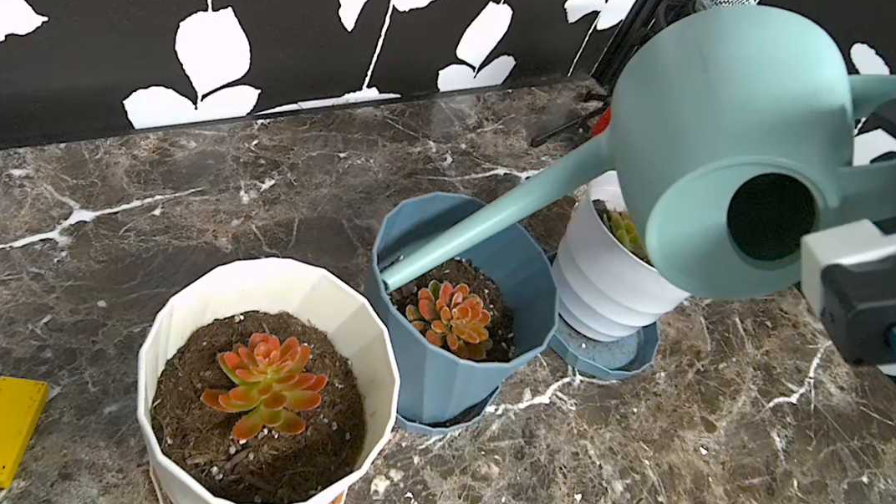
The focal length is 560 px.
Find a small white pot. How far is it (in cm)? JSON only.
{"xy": [607, 286], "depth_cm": 48.7}
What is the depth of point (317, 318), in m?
0.37
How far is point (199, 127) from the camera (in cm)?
57.2
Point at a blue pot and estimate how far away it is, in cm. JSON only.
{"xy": [441, 380], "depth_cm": 36.5}
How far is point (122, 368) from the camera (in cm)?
40.0
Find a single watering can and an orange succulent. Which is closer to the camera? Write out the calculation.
Single watering can: pixel (728, 146), depth: about 27.9 cm
Orange succulent: pixel (449, 314), depth: about 39.6 cm
Comparison: 27.9 < 39.6
Closer: single watering can
